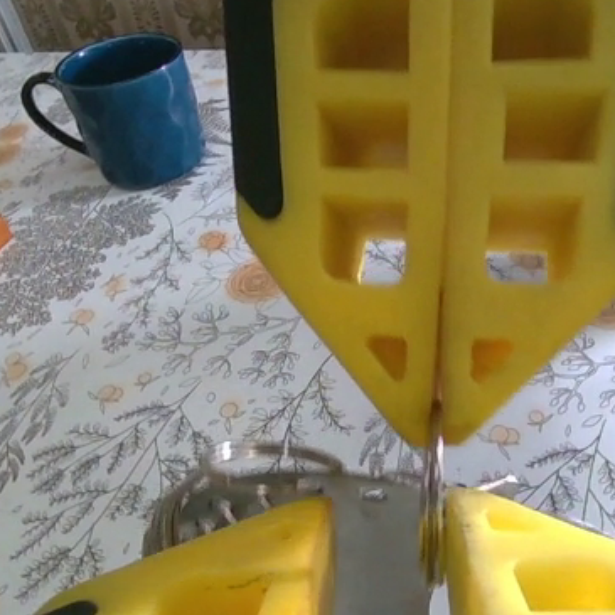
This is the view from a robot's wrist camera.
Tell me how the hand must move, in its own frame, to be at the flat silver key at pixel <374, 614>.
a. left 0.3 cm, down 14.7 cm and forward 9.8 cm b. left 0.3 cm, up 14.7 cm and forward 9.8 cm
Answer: a
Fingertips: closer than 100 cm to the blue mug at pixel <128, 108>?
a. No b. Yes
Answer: b
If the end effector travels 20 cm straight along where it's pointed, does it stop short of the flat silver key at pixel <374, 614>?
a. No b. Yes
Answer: a
